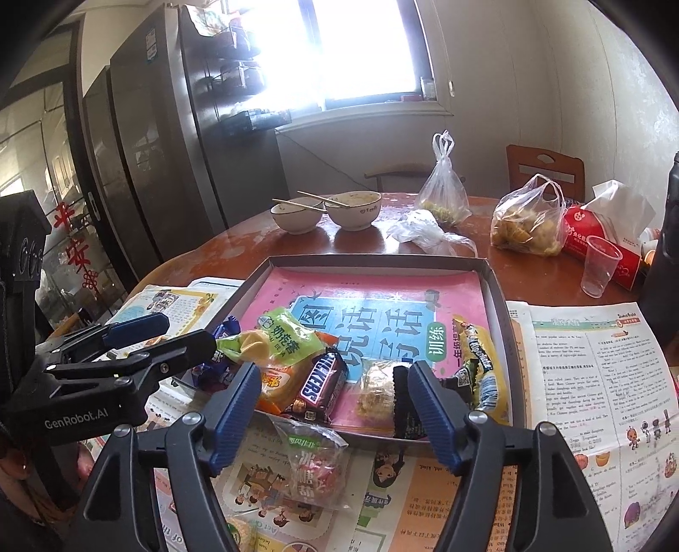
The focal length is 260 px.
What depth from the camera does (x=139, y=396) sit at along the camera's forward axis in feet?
0.253

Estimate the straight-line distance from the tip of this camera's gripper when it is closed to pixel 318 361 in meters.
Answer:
0.091

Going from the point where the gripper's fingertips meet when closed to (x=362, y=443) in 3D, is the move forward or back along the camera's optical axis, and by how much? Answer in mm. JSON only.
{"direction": "forward", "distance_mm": 33}

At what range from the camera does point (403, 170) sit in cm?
114.4

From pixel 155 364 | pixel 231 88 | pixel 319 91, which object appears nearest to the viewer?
pixel 155 364

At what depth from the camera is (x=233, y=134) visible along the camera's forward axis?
82.1 centimetres

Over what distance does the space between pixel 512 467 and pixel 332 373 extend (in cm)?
16.9

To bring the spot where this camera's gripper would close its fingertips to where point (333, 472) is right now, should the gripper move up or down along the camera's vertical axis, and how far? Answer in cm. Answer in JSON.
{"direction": "down", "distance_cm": 7.4}

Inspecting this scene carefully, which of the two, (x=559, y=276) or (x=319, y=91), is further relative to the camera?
(x=319, y=91)

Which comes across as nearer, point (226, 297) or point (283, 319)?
point (283, 319)

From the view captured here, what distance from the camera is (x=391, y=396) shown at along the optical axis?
16.7 cm

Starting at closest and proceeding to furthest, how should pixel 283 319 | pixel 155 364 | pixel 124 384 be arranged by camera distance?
pixel 124 384, pixel 155 364, pixel 283 319

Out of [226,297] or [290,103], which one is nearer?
[226,297]

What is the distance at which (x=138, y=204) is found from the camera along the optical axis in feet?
3.012

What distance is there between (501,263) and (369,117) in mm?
1095

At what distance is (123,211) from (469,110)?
1.811 m

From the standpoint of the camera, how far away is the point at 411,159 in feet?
3.707

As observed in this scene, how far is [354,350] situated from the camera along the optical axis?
24.5cm

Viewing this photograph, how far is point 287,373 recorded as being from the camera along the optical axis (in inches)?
8.12

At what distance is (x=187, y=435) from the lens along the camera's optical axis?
0.211ft

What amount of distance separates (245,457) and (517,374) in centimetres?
23.0

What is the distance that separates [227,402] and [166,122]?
1.042m

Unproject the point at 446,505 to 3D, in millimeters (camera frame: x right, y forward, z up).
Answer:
(76, 126, -144)

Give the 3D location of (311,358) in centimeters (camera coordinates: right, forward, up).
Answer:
(-2.2, 22.2, -5.3)

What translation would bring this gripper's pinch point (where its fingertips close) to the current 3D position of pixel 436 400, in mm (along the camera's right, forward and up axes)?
(36, -42, -2)

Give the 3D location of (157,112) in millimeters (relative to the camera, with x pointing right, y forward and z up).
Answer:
(-670, 611, 691)

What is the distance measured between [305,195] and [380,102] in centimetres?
93.1
